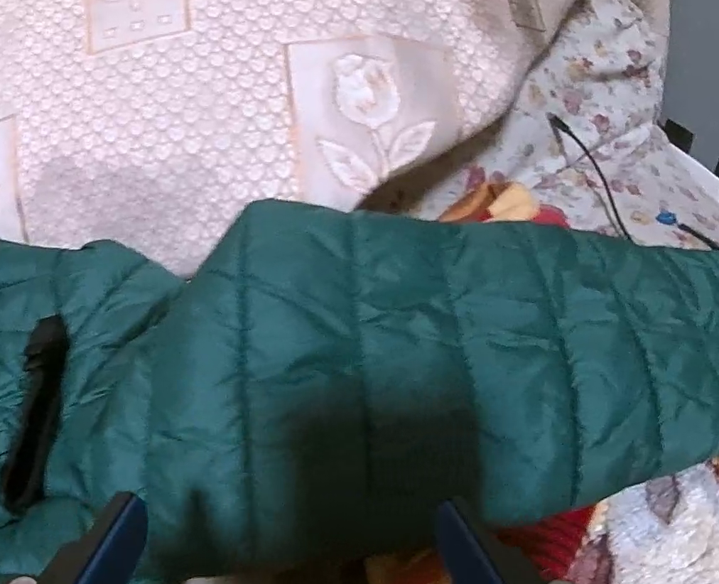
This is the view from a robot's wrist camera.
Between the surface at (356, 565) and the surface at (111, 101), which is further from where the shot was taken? the surface at (111, 101)
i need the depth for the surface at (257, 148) approx. 26.9 centimeters
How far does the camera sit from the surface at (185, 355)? approx. 16.7 centimeters
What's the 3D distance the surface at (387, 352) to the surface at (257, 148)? approx. 16.8 centimeters
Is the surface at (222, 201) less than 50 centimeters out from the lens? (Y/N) Y
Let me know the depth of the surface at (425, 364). approx. 17.9 centimeters
